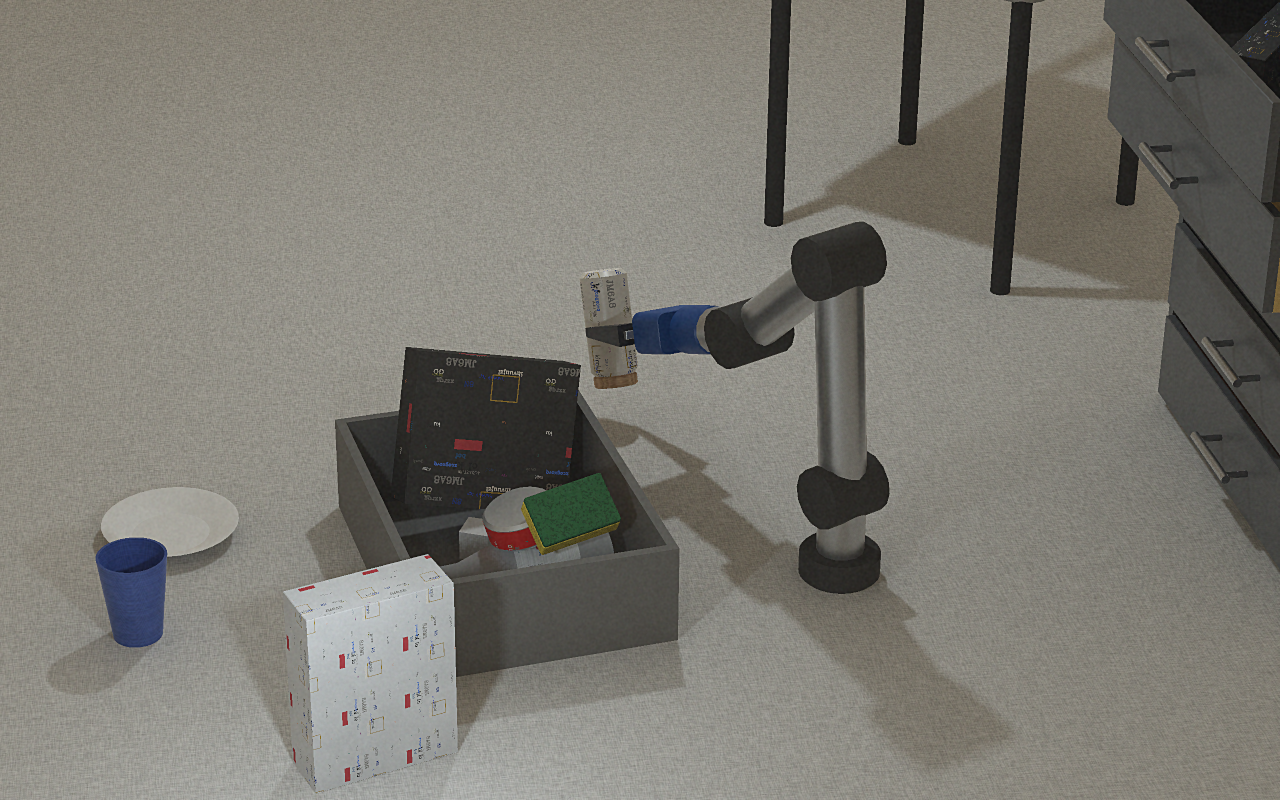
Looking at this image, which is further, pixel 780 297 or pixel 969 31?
pixel 969 31

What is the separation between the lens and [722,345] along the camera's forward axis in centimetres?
332.2

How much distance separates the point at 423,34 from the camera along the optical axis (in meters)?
4.853

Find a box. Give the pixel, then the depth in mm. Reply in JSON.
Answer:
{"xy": [371, 672], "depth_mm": 2902}

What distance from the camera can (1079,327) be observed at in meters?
3.897

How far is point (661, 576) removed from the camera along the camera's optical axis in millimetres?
3151

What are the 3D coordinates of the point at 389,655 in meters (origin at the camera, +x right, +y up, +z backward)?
(-0.255, -0.260, -2.904)

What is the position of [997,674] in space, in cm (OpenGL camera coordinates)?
(39.4, -30.3, -314.3)

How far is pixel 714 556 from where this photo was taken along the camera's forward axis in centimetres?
335.8

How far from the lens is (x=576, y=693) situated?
3102mm

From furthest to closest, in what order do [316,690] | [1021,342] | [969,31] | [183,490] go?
[969,31]
[1021,342]
[183,490]
[316,690]

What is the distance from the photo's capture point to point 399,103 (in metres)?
4.581

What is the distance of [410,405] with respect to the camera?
3.327 meters

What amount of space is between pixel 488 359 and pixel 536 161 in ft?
3.577

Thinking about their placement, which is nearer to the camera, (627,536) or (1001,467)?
(627,536)

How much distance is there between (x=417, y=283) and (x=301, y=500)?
61.4 cm

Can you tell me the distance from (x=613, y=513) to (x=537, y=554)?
0.359 feet

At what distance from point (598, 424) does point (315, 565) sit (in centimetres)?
37.4
